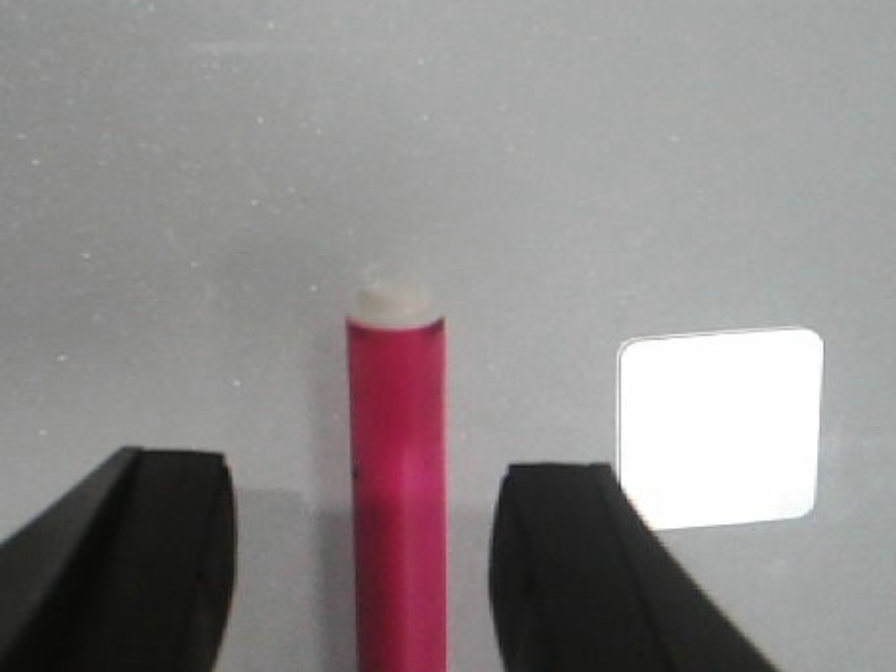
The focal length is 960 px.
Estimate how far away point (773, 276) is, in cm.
16.4
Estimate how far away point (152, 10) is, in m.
0.151
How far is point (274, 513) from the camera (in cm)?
16.8
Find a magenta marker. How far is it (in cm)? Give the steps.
Pixel: (397, 336)
Edges: (355, 551), (444, 550)
Apparent span = sqrt((444 - 355)^2 + (551 - 550)^2) = 89 px
Physical span ≈ 1.5 cm
Depth = focal length * physical span / apparent span = 960 * 1.5 / 89 = 16.2 cm
